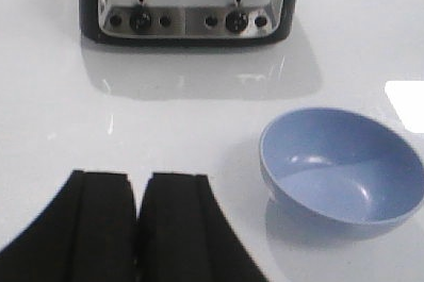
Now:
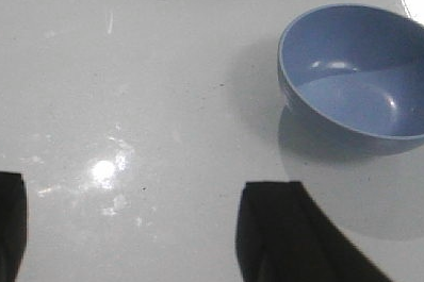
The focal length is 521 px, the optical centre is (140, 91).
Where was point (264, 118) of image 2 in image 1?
[252, 209]
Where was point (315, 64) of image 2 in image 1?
[294, 159]
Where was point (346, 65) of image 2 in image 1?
[322, 160]
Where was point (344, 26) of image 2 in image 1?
[318, 125]
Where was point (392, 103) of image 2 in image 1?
[365, 194]
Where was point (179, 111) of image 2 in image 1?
hidden
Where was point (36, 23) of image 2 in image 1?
[45, 125]
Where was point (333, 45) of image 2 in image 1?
[310, 142]
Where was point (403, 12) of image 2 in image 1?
[372, 114]
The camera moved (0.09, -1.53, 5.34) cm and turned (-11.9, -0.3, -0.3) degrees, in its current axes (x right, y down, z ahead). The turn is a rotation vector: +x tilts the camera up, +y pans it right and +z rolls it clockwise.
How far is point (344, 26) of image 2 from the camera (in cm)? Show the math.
In image 1: (318, 125)
Lens distortion: small
Without the rotation = (318, 125) rotated by (11.9, 0.3, 0.3) degrees = (323, 17)
Disparity in x = 323 - 344 = -21 px
Pixels from centre = 323 - 140 = 183 px
Depth = (focal length * move right - pixels from centre * move ahead) / disparity = (521 * 0.09 - 183 * 5.34) / (-21) = (46.89 - 977.22) / (-21) = -930.33 / (-21) = 44.3 cm
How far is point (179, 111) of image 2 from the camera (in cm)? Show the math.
In image 1: hidden, so can't triangulate
Depth by eye ~ 42.9 cm
